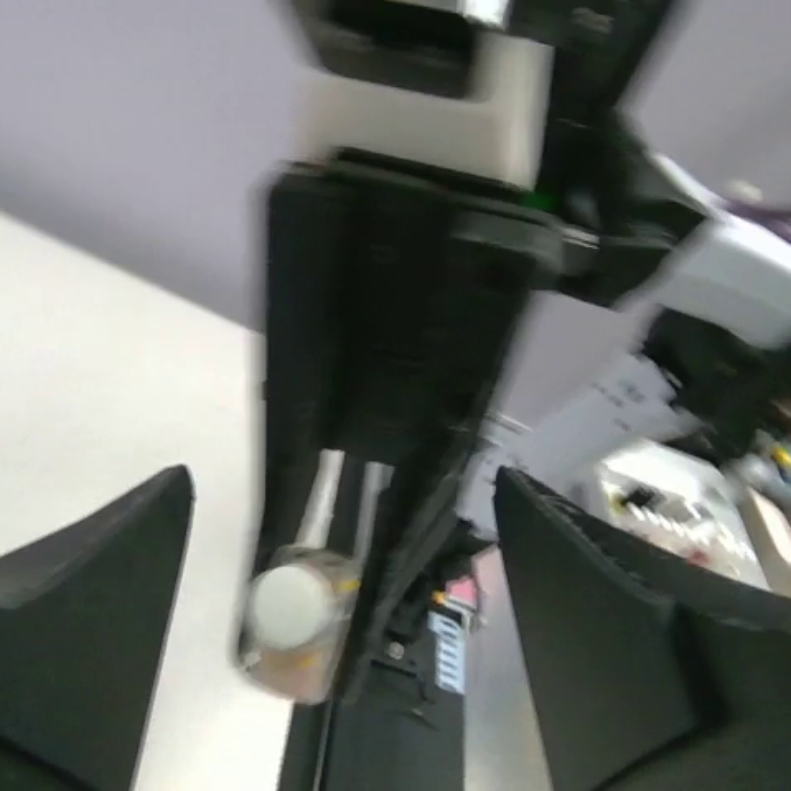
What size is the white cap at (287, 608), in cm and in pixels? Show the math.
Real span ≈ 2.0 cm
Opposite edges: (249, 608), (333, 608)
Span in pixels = 333 − 249 = 84 px
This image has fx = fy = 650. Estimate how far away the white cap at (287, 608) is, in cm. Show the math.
Depth = focal length × real span ÷ span in pixels = 650 × 2.0 ÷ 84 = 15.5 cm
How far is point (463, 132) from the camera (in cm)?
15.7
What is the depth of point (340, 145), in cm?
16.9
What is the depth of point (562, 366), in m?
0.852
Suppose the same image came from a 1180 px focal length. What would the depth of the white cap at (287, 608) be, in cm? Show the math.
Depth = focal length × real span ÷ span in pixels = 1180 × 2.0 ÷ 84 = 28.1 cm
